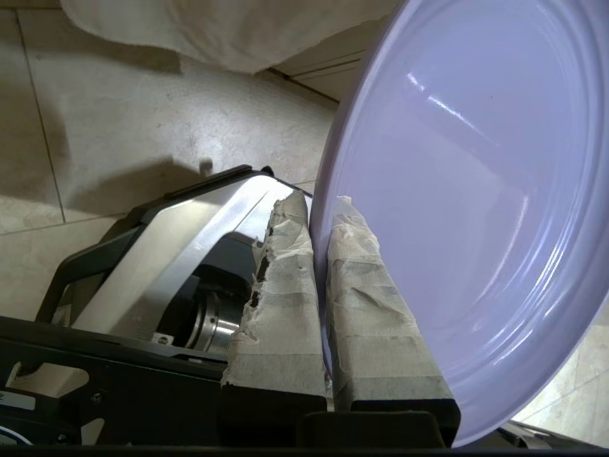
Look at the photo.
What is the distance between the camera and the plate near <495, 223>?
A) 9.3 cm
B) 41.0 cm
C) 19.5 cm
C)

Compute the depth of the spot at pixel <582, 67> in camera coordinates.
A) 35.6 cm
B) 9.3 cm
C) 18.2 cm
C)

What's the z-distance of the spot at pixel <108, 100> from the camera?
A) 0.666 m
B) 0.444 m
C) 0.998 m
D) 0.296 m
A)

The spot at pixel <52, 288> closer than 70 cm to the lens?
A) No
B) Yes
B)

